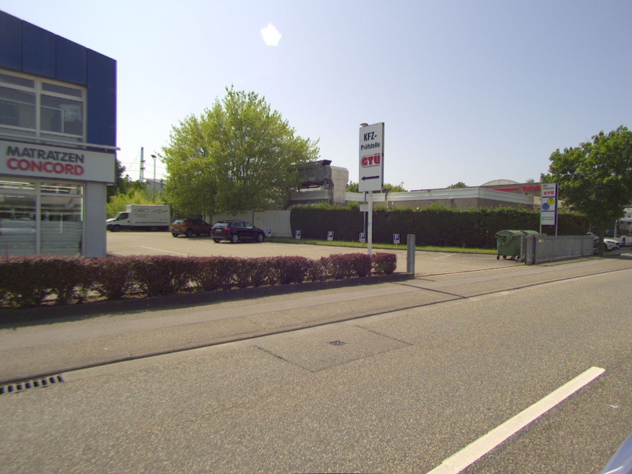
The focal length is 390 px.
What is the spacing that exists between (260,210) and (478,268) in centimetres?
2372

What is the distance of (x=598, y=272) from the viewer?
1495 centimetres

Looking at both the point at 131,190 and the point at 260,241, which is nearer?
the point at 260,241

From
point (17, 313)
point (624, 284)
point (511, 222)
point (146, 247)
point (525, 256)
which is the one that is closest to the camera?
point (17, 313)

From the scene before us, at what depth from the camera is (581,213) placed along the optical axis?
77.6ft

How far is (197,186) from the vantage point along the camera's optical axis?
107 feet

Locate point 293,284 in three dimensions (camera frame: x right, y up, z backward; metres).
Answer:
(-0.50, -1.02, -8.79)

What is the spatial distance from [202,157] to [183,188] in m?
3.52

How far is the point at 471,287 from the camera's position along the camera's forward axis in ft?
33.6

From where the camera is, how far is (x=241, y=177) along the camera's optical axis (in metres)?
33.5

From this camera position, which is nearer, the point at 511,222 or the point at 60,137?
the point at 60,137

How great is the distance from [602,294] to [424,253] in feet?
43.3

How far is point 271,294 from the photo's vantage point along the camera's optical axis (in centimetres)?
840

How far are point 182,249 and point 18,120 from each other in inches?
407

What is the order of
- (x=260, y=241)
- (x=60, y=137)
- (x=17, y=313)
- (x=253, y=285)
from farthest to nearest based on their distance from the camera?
(x=260, y=241), (x=60, y=137), (x=253, y=285), (x=17, y=313)

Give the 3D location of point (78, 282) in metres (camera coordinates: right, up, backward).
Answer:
(-3.77, -0.69, -6.44)

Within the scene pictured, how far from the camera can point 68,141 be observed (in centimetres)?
1283

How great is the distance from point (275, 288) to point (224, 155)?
81.5 feet

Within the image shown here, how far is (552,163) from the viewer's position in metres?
26.6

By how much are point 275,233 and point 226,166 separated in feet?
22.6

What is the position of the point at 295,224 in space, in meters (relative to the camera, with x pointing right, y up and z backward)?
(-1.70, 0.97, -32.58)

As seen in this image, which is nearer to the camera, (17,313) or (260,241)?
(17,313)

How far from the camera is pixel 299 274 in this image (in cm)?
933
